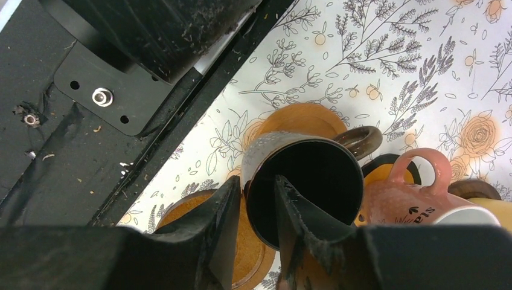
Measured at the fingertips, my distance to the pink mug near (399, 202) is 11.8 cm.
The yellow mug near (498, 206) lies roughly 24.1 cm from the fingertips.
The orange coaster near (308, 119) lies to the gripper's right.
